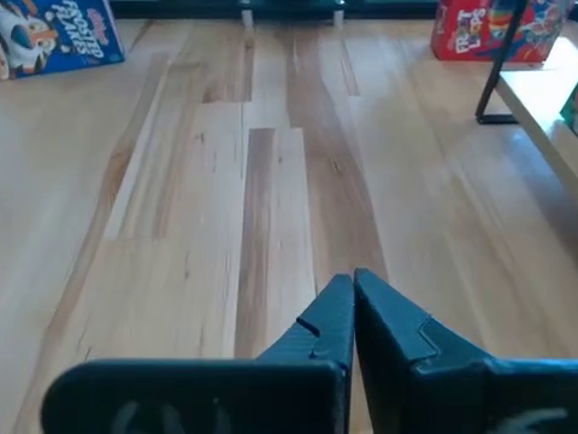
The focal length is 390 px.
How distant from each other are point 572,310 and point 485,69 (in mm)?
279

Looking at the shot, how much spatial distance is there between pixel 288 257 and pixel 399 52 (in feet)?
0.97

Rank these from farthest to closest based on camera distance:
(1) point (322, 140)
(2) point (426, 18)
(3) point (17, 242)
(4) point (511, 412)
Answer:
(2) point (426, 18), (1) point (322, 140), (3) point (17, 242), (4) point (511, 412)

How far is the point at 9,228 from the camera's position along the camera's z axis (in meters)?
0.26

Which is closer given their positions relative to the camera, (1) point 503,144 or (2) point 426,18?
(1) point 503,144

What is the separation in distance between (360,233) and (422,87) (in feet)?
0.65

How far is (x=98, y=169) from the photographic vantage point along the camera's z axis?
0.974 ft

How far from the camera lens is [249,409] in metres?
0.04

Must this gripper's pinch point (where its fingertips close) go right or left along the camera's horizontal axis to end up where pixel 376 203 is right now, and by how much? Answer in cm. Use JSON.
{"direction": "right", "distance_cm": 4.3}

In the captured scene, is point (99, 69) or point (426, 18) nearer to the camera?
point (99, 69)

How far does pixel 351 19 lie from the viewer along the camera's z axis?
47.6 centimetres

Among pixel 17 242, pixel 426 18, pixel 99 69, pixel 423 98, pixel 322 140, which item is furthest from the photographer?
pixel 426 18

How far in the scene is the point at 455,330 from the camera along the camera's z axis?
0.672ft

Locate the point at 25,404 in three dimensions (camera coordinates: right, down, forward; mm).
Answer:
(-121, 87, 188)

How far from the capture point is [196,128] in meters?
0.33

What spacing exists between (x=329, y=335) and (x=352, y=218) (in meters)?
0.20

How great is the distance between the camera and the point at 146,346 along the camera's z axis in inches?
8.07

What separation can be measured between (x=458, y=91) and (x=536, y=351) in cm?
25.9

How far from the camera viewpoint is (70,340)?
0.21 metres

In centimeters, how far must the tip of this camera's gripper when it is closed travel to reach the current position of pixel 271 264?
13.2

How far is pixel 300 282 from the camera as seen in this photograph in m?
0.23

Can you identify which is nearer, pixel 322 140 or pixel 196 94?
pixel 322 140

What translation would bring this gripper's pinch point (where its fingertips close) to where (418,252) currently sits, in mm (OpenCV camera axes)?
(63, 4, 133)

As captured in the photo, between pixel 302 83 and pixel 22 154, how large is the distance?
240mm

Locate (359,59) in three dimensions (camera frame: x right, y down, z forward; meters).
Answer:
(0.075, -0.166, 0.408)

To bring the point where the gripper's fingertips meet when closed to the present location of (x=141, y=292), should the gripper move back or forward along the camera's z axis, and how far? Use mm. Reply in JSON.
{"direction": "forward", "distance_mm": 118}

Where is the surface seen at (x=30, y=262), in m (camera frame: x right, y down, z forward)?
(-0.153, 0.027, 0.242)
